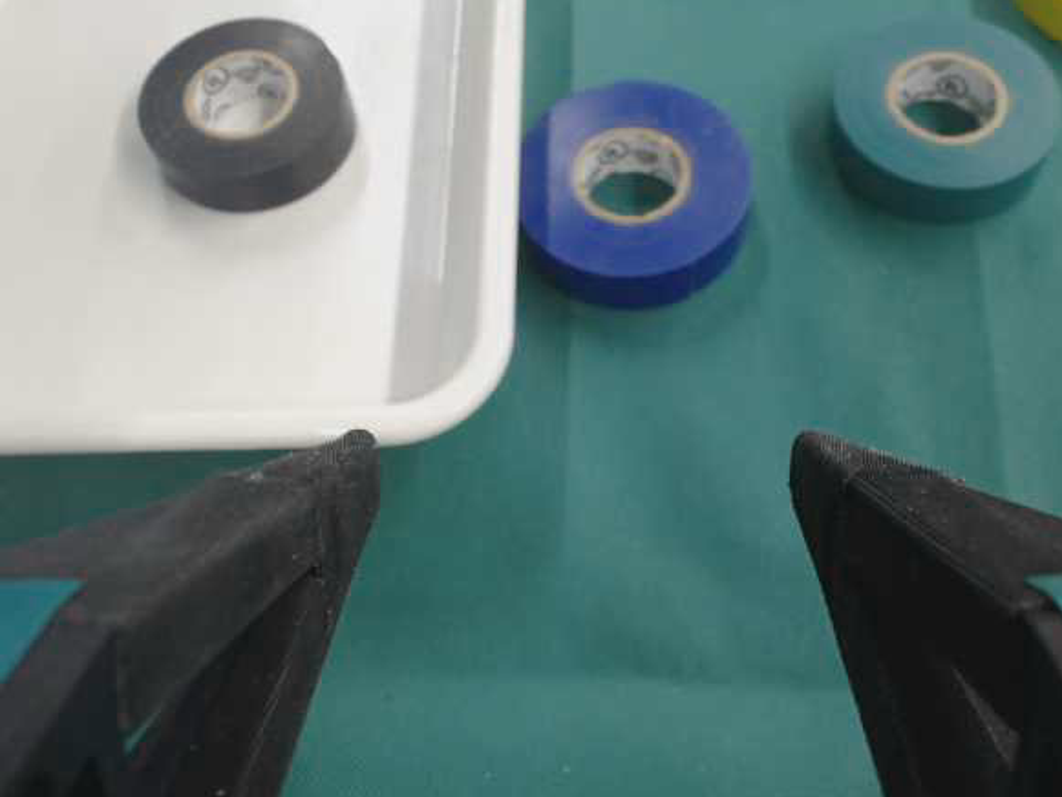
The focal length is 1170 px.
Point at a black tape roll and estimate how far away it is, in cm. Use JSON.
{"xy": [245, 110], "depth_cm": 39.5}
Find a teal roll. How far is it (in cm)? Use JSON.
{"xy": [964, 163], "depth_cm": 35.3}
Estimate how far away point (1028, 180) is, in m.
0.36
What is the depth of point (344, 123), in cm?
38.1
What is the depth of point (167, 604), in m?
0.10
